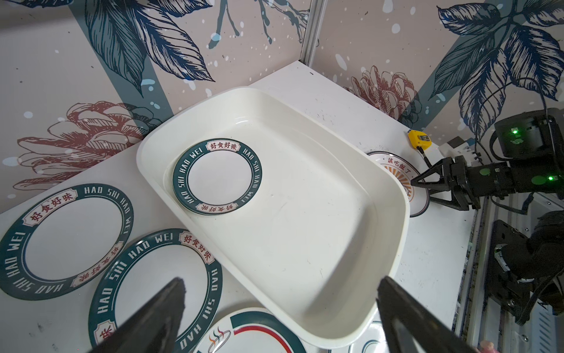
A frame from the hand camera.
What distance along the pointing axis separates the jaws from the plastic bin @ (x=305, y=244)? 8.8 inches
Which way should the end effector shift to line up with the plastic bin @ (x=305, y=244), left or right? right
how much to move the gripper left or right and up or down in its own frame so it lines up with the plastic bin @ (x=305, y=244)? right by 1.9 inches, down by 7.9 inches
